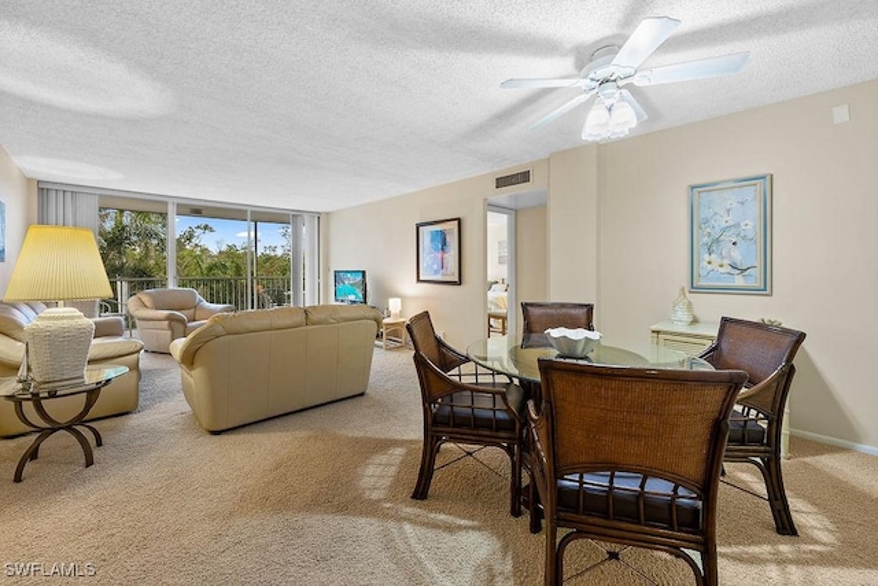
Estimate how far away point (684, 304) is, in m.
3.166
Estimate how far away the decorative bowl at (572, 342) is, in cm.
196.4
